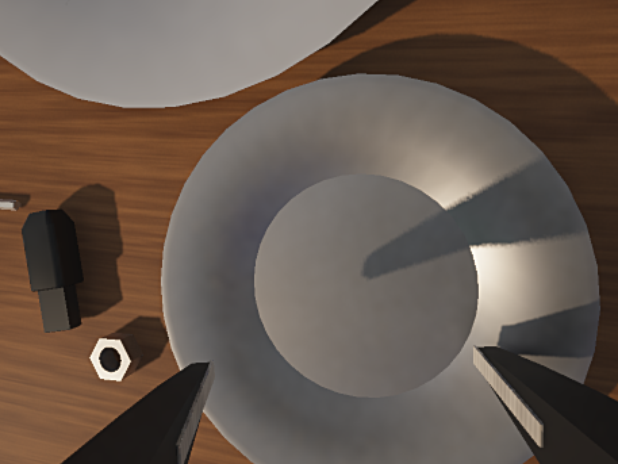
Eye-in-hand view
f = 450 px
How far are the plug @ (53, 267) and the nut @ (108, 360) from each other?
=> 4.4 cm.
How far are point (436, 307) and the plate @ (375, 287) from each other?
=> 2.1 cm.
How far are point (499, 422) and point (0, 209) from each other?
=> 21.1 cm.
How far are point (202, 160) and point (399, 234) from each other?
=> 7.3 cm.
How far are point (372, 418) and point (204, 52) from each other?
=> 14.0 cm.
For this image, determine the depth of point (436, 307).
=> 15.1 cm.
